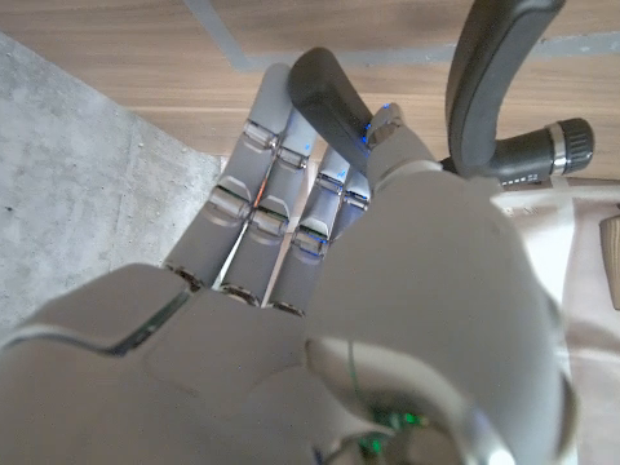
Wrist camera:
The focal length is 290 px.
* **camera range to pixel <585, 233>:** 0.392 m
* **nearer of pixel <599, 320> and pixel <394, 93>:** Pixel <394, 93>
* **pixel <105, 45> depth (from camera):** 0.268 m
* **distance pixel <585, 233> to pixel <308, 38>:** 0.434 m
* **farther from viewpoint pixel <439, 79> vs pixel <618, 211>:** Pixel <618, 211>
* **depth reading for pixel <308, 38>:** 0.222 m
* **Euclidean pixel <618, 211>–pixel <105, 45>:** 0.620 m
